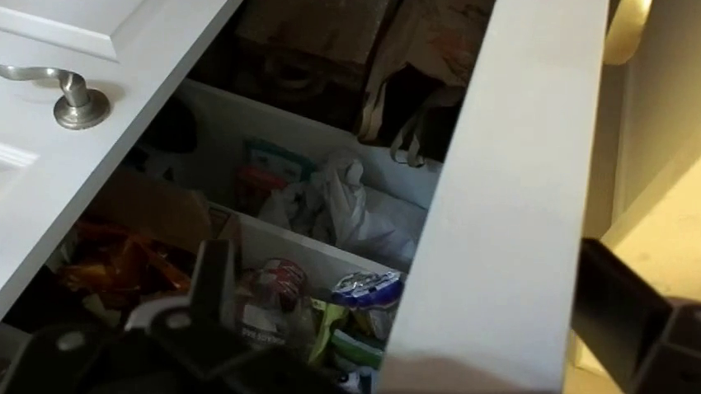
Query: How far away from the viewer does the point at (22, 377) sit? Round it.
Result: 0.09 m
Query: Estimate how far from the lens the point at (318, 2) is. Round it.
Result: 1.43 m
Query: depth from camera for the point at (363, 124)
Round it.
Result: 1.17 m
Query: At what distance from the camera does the point at (14, 291) appear? Round it.
Result: 0.56 m
Query: Does the point at (381, 250) lie beyond 3 m of the camera?
Result: Nope
Query: How much distance separates the camera from the point at (374, 307)? Round it.
Result: 1.06 m
Query: From this vantage point, how far off is the point at (459, 25)? Round it.
Result: 1.23 m
